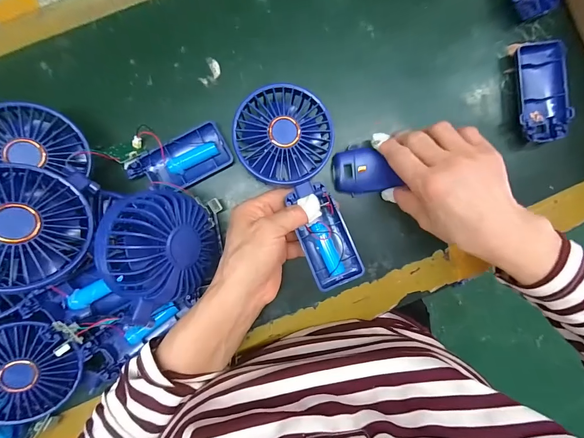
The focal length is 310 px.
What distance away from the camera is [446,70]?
12.57 inches

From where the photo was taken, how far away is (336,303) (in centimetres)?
31.3

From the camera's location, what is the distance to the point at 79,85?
29.3 cm

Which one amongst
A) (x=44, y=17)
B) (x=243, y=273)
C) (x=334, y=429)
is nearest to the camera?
(x=334, y=429)

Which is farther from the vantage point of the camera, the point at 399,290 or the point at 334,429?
the point at 399,290

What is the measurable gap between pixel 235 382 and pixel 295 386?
4.5 cm

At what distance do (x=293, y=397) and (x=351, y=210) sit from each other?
17.6 centimetres

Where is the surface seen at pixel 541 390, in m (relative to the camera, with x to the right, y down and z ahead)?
(0.822, 0.564, 1.006)

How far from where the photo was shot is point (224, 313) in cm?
23.2

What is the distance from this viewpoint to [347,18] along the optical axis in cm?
30.4

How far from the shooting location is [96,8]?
0.943 ft

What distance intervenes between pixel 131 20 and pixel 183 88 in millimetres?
78

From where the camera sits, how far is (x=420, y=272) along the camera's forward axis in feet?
1.039

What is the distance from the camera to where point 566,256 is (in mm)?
225

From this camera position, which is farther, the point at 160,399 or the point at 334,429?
the point at 160,399

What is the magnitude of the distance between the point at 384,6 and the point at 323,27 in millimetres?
64

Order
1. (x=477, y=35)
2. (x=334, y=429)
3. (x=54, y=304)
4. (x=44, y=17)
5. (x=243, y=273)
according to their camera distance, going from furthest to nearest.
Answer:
(x=477, y=35), (x=44, y=17), (x=54, y=304), (x=243, y=273), (x=334, y=429)

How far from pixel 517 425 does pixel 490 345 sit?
115.1 cm

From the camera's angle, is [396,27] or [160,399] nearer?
[160,399]

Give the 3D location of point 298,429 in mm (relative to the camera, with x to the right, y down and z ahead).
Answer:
(4, 128, 186)

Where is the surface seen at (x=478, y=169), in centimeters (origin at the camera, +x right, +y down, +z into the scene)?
(14.4, -3.8, 23.5)

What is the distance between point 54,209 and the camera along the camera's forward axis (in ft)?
0.762

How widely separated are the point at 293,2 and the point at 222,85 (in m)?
0.106
